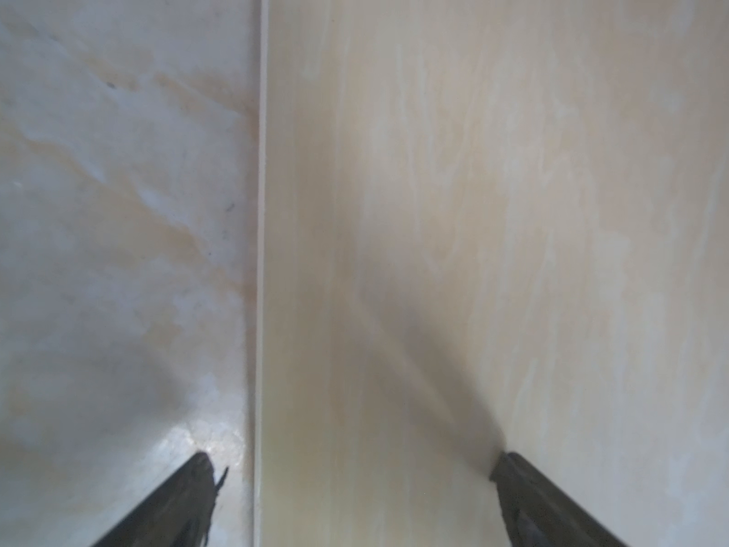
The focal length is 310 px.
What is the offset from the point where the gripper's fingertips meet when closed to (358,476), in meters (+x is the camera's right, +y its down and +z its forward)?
(0.003, 0.012, 0.012)

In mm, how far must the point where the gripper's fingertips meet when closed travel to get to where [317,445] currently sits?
16

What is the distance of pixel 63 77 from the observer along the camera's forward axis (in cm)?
8.0

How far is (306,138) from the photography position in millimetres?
98

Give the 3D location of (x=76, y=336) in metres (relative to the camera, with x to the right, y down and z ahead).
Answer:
(-0.085, 0.018, 0.084)

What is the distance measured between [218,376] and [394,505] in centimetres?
7.7

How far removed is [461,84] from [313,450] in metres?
0.119

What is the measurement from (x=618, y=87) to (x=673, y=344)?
8.2 centimetres

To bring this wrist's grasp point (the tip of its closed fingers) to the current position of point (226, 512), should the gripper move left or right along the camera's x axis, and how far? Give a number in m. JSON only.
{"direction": "left", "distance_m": 0.046}

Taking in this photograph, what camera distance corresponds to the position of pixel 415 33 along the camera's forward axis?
0.093 m

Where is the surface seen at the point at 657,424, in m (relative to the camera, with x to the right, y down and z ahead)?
(0.103, 0.050, 0.111)

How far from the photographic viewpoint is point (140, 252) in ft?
0.302

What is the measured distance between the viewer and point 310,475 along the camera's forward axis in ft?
0.337

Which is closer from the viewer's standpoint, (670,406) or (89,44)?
(89,44)

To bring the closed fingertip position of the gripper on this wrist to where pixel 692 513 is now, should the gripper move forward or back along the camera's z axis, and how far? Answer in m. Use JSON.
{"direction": "forward", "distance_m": 0.023}

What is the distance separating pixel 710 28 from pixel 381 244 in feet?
0.394

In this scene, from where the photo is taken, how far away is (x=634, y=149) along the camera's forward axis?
10.3cm

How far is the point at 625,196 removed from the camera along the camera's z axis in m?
0.103

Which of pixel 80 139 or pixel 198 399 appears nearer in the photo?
pixel 80 139

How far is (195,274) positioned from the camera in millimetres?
101

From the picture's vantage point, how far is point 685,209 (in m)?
0.108

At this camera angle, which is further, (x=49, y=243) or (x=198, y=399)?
(x=198, y=399)

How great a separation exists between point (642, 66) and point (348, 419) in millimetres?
139

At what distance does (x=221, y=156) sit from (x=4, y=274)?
66mm

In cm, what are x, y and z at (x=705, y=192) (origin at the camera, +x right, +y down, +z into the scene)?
(11.2, -2.5, 10.9)
